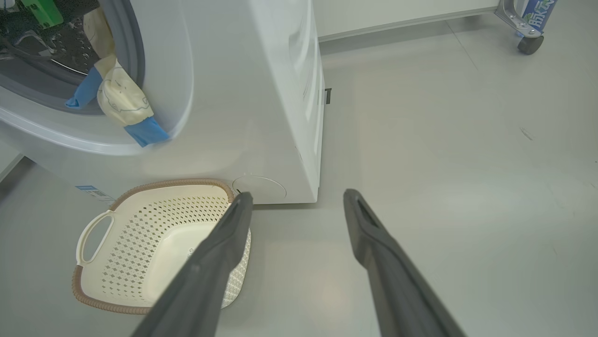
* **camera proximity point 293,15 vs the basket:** point 293,15
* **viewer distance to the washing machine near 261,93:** 27.3 centimetres
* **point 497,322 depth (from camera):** 32.0 centimetres
